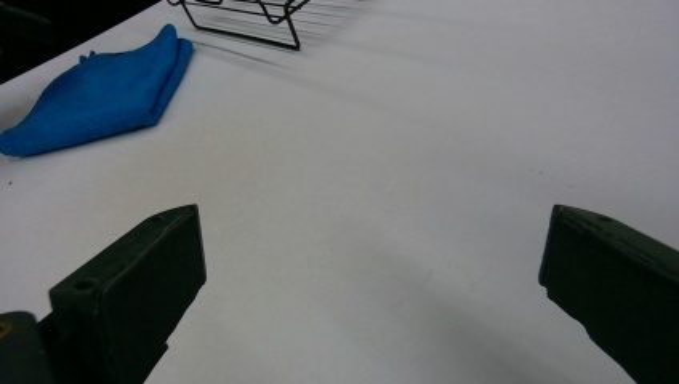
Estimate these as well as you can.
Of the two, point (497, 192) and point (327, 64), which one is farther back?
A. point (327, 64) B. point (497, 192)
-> A
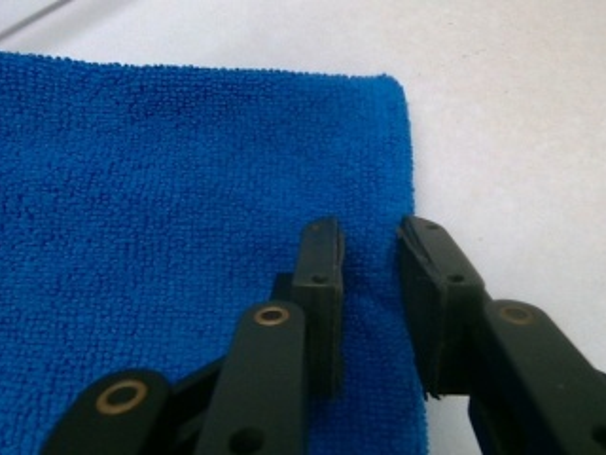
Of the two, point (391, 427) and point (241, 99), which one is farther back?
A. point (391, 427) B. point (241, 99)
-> B
